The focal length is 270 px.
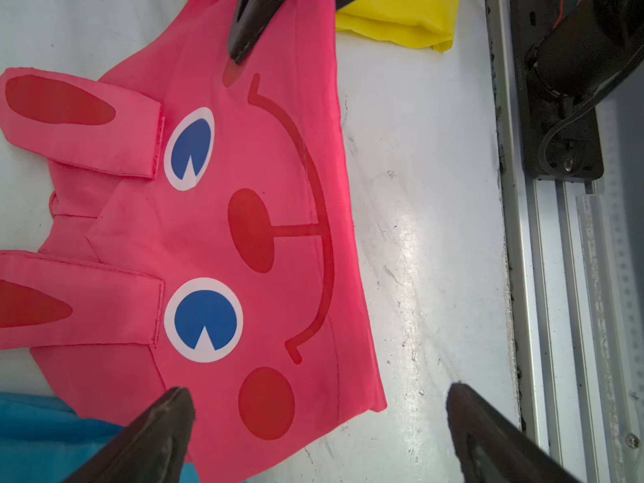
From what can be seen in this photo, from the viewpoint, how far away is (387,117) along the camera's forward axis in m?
0.248

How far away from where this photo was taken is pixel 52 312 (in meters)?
0.171

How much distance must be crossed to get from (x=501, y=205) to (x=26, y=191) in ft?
1.279

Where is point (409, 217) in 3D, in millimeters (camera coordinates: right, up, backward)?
(75, 19, -237)

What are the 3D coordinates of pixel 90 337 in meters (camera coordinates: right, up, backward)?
(-0.156, -0.061, -0.173)

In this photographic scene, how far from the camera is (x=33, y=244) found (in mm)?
189

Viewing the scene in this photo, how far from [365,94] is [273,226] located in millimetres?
178

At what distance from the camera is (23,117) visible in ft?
0.622

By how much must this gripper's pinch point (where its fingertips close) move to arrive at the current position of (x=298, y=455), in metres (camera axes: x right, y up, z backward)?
(-0.013, -0.094, -0.100)

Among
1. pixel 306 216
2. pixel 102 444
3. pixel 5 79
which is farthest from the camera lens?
pixel 5 79

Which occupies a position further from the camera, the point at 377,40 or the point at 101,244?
the point at 377,40

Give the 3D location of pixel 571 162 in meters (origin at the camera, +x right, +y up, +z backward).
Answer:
(0.226, 0.067, -0.258)

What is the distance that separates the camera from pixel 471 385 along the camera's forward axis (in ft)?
0.728

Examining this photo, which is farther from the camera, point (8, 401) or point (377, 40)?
point (377, 40)

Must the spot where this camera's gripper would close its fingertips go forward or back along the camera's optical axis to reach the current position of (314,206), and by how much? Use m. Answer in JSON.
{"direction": "forward", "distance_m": 0.021}

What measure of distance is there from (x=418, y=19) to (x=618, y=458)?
1.266ft

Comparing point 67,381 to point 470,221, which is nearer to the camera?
point 67,381

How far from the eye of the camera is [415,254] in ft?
0.762

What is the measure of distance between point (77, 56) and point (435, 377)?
384 millimetres

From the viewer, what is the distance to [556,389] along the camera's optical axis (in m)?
0.232

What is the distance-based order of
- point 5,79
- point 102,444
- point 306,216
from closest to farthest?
1. point 306,216
2. point 102,444
3. point 5,79

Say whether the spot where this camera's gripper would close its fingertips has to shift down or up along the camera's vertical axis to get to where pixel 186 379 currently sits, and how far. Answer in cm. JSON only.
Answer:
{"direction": "down", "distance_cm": 3.2}

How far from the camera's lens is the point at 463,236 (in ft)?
0.791

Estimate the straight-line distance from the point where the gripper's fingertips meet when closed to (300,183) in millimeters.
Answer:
78

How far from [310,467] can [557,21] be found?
0.439m

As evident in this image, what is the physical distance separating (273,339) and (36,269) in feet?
0.569

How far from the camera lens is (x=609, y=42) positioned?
215mm
